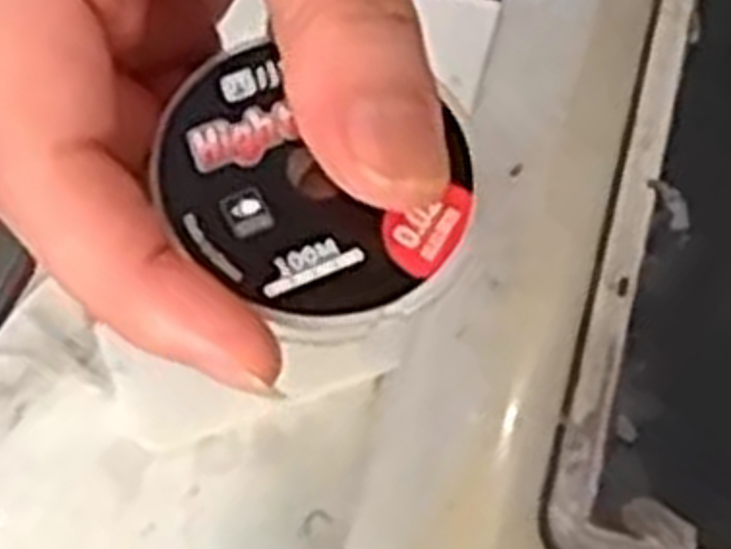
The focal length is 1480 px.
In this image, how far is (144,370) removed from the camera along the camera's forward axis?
38.4 cm

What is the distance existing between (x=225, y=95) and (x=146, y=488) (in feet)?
0.560

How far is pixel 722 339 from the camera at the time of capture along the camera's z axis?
0.213 m

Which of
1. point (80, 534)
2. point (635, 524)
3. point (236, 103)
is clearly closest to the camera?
point (635, 524)

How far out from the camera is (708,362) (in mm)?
210

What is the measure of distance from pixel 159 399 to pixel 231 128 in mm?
171

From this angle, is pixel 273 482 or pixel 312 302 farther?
pixel 273 482

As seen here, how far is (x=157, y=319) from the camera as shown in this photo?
20.5 centimetres

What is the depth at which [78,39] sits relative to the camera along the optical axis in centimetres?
21.1

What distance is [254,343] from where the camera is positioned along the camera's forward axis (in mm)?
208

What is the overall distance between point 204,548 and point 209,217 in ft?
0.544

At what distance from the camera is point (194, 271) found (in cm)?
20.8

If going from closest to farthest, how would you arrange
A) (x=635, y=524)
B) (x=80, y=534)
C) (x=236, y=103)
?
(x=635, y=524) → (x=236, y=103) → (x=80, y=534)

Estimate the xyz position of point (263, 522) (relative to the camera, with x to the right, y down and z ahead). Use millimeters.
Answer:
(-25, 61, 367)

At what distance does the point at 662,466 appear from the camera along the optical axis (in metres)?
0.202

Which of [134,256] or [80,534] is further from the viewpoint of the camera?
[80,534]

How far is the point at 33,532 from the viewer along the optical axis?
0.366m

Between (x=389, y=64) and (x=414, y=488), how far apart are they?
96 millimetres

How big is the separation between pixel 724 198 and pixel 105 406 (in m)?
0.202

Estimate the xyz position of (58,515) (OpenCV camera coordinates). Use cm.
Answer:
(-7.5, 5.9, 36.8)

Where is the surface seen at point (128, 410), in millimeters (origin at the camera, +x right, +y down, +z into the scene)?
(-60, 35, 381)

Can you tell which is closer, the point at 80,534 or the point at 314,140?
the point at 314,140
